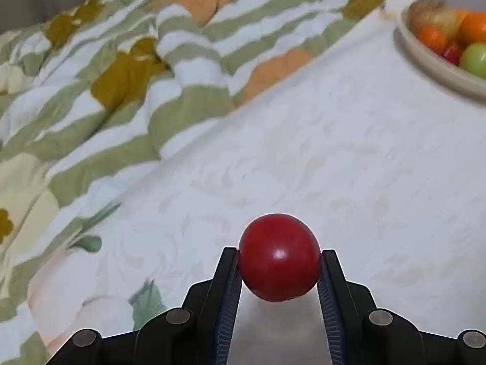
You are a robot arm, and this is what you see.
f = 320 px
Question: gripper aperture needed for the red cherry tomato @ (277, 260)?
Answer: 2.9 centimetres

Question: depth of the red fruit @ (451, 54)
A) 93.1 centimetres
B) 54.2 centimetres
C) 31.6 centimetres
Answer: C

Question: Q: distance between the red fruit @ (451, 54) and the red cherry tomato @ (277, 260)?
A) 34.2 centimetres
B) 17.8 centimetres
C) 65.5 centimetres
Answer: A

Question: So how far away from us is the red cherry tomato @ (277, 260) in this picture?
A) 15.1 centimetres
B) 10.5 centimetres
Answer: B

